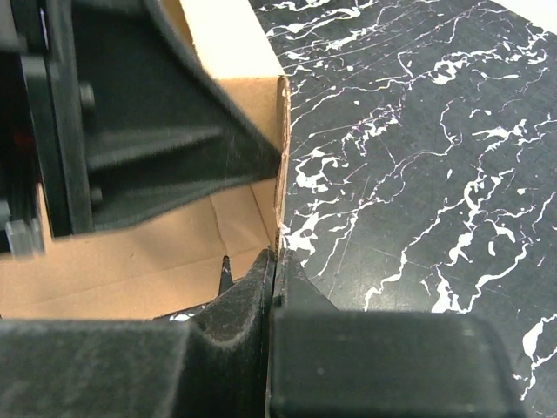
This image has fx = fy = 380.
<question>Of pixel <413, 273> and pixel <85, 192>, which is a longer way from the camera? Return JSON.</question>
<answer>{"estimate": "pixel <413, 273>"}</answer>
<question>Of pixel <493, 290> and pixel <415, 73>, which is a longer way from the camera? Return JSON.</question>
<answer>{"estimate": "pixel <415, 73>"}</answer>
<question>Of pixel <350, 111> and pixel <407, 268>, which is a longer way from the camera? Return JSON.</question>
<answer>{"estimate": "pixel <350, 111>"}</answer>
<question>Length of the straight line joining pixel <415, 73> and pixel <413, 273> in m? Return JSON.</question>
<answer>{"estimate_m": 0.217}</answer>
<question>How far does the camera sit from pixel <67, 285> in m? Return JSON.</question>
<answer>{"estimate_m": 0.228}</answer>
<question>How far off is pixel <407, 268> from pixel <493, 290> in m? Return JSON.</question>
<answer>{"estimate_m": 0.059}</answer>
